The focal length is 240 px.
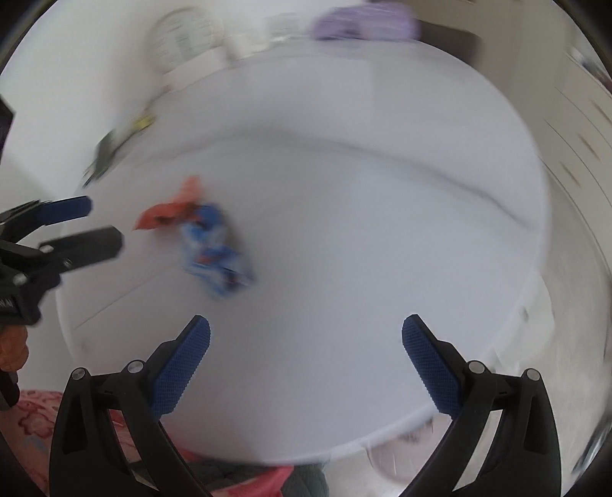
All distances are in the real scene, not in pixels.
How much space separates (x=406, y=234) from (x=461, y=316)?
9.5 centimetres

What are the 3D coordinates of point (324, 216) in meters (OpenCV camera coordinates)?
(0.020, -0.036, 0.240)

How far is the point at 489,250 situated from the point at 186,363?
264 mm

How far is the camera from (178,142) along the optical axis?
381 millimetres

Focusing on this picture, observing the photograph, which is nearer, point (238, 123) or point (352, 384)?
point (352, 384)

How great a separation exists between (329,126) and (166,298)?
31.2cm

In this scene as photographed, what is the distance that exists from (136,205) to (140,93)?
639mm

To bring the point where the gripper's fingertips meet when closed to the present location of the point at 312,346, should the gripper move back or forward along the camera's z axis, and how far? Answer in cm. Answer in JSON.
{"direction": "forward", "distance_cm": 6.0}

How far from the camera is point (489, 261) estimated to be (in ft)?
0.601

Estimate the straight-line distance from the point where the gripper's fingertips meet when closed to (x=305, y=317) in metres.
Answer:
0.075

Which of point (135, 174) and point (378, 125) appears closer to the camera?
point (378, 125)

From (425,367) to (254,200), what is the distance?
24.2cm

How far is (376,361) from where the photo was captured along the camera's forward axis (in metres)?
0.174

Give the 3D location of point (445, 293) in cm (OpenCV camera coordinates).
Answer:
(12.6, 3.7, 18.4)

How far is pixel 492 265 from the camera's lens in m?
0.181

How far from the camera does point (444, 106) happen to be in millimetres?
289

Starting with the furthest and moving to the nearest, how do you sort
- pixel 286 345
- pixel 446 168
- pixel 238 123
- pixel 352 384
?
pixel 238 123 > pixel 446 168 > pixel 286 345 > pixel 352 384

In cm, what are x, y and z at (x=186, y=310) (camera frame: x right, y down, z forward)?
(-12.9, 6.3, 22.6)

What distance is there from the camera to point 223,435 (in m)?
0.165

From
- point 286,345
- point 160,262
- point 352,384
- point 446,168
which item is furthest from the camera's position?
point 160,262

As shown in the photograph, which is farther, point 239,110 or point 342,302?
point 239,110

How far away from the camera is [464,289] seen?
0.590 feet

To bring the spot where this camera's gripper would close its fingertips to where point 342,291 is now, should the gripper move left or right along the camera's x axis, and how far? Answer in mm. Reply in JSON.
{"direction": "right", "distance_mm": 31}

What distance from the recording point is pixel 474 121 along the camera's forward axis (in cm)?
26.5

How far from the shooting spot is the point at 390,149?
26.3cm

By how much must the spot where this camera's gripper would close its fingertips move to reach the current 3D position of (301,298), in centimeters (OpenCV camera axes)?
(-0.5, 0.6, 8.0)

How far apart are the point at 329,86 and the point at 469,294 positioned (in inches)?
15.91
